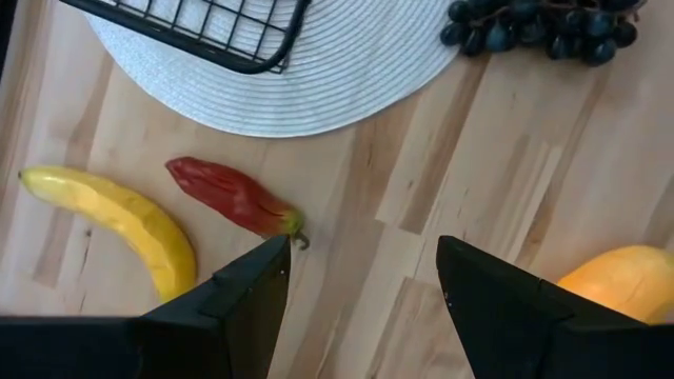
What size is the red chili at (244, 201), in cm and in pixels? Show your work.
Physical size: about 13.7 cm
Edge pixels: (176, 159), (309, 241)
Apparent size = sqrt((309 - 176)^2 + (241 - 159)^2) = 156 px
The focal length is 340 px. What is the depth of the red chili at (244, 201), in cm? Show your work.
Distance from the camera = focal length * physical size / apparent size = 340 * 13.7 / 156 = 29.9 cm
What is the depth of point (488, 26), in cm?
26.6
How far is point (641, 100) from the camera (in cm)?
28.7
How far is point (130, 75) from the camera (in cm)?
30.3
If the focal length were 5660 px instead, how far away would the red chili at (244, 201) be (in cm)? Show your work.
Distance from the camera = focal length * physical size / apparent size = 5660 * 13.7 / 156 = 497.1 cm
